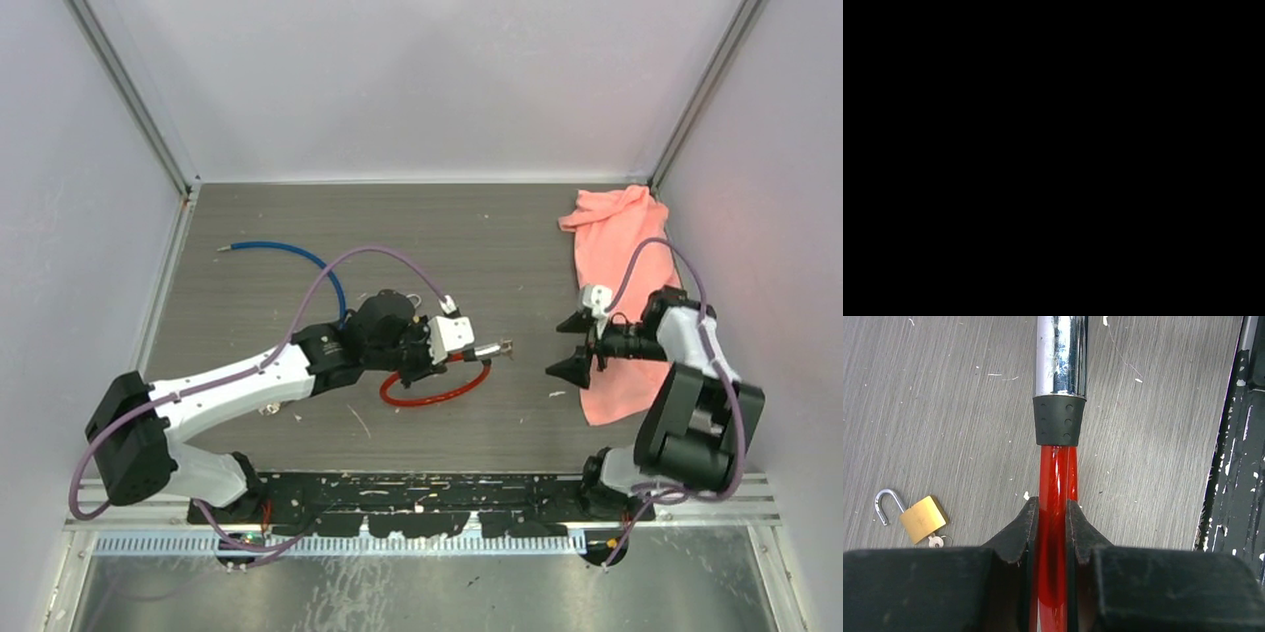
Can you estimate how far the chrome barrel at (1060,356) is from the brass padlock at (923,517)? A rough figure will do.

Approximately 26 cm.

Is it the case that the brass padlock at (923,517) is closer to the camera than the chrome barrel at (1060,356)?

no

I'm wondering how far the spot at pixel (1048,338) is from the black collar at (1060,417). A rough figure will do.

approx 3 cm

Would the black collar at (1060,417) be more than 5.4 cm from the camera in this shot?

yes

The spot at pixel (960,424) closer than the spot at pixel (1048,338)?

no

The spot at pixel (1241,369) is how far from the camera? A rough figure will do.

28 cm from the camera.

